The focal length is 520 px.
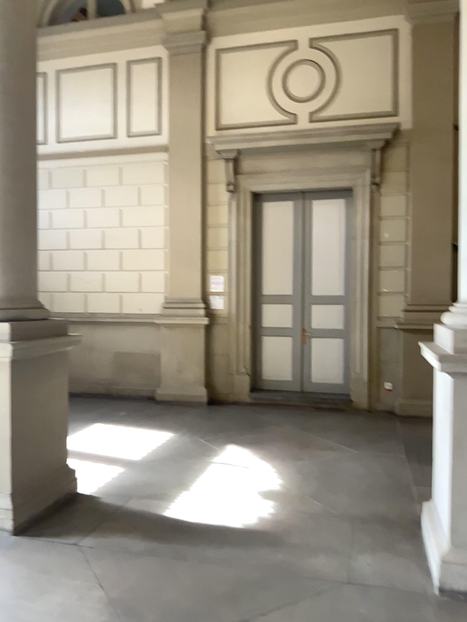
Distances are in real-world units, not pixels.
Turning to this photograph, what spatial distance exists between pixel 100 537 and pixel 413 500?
2.41m

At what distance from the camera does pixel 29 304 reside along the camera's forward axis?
3.93m

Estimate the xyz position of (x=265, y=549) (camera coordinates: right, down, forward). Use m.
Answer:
(0.21, 1.59, 3.36)

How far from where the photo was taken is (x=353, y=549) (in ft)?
11.0

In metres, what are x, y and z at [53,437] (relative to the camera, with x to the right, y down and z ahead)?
(-1.42, 1.06, 4.11)

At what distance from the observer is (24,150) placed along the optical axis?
388cm

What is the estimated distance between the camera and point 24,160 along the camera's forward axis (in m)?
3.88

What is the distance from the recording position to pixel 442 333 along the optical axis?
2805 mm

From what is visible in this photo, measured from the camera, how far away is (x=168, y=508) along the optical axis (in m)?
4.00

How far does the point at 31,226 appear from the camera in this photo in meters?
3.92

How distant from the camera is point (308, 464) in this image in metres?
4.94

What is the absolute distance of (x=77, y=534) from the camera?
3.54 m

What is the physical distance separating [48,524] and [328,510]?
2.06 m

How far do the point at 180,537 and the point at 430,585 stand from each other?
5.19ft

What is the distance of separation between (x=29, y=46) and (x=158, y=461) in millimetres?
3712

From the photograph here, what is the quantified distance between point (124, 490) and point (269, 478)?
127cm

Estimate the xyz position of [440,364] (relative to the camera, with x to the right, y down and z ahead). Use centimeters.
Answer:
(116, 34, 289)
